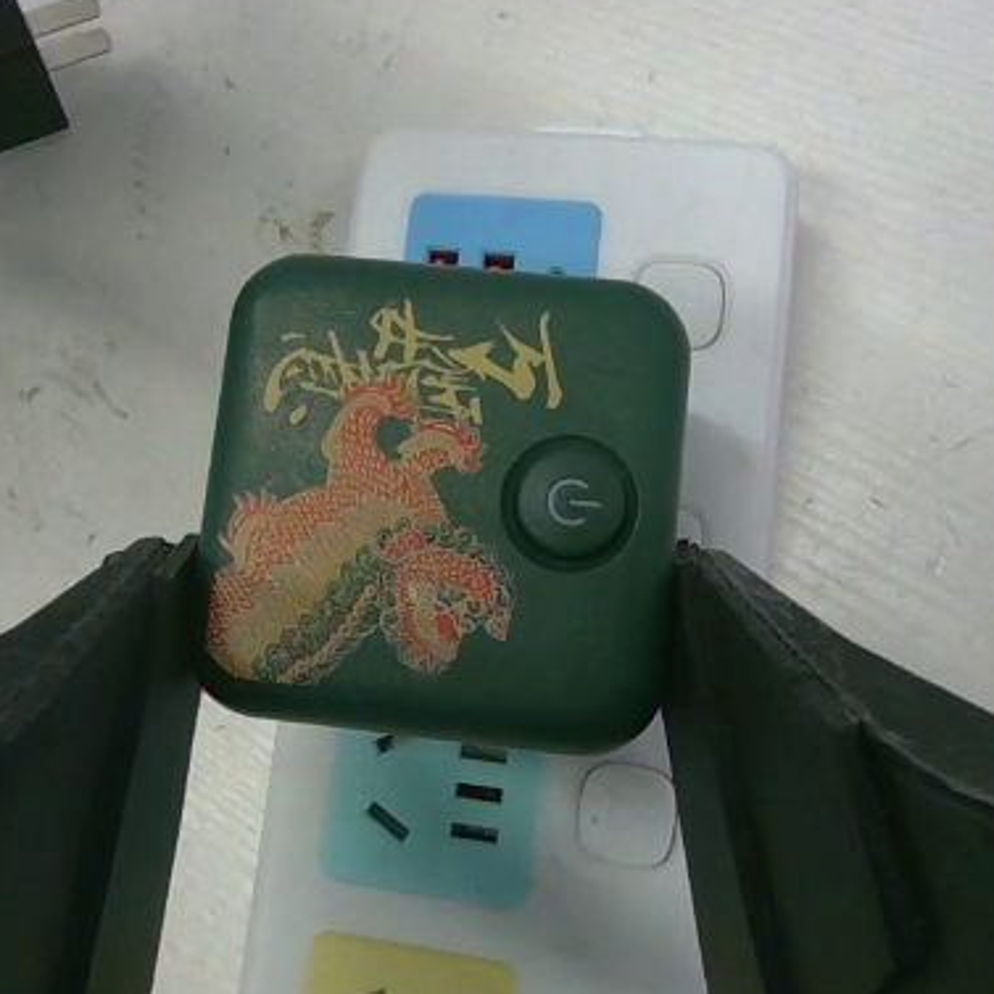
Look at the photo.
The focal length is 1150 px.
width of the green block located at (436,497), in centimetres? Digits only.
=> 5.3
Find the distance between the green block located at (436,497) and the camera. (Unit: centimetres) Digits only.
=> 13.2
